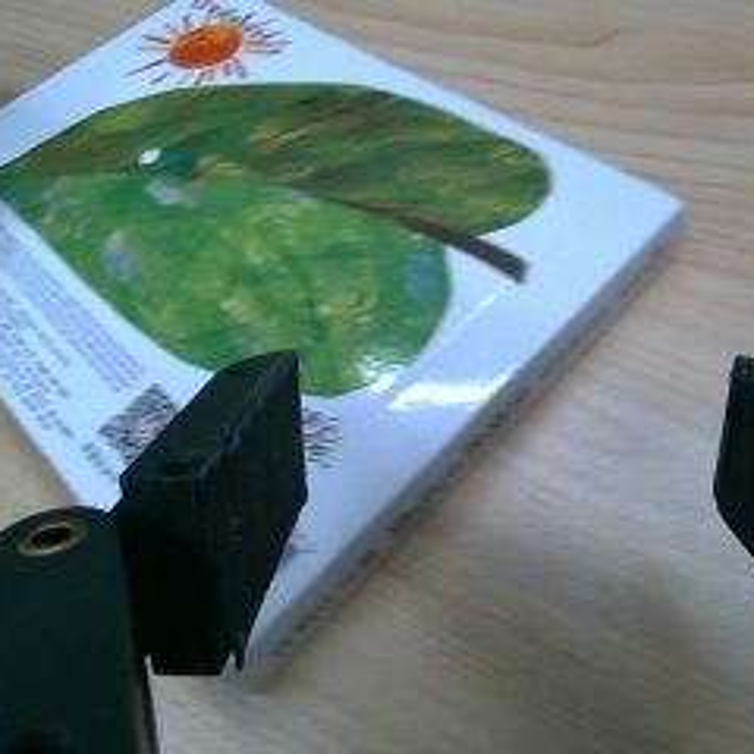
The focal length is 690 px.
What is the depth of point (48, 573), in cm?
6.1
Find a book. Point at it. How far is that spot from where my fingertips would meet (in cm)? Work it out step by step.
Where the fingertips would meet: at (508, 416), depth ~ 11.2 cm
Book: at (240, 196), depth ~ 16.9 cm
Ahead = object depth - fingertip depth = 16.9 - 11.2 = 5.7 cm
Right of the fingertips ~ -6.2 cm
Down from the fingertips ~ -5.1 cm
Straight-line distance = sqrt(ahead**2 + right**2 + down**2) = sqrt(5.7**2 + (-6.2)**2 + (-5.1)**2) = 9.8 cm
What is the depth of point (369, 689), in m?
0.12
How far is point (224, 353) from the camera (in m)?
0.14
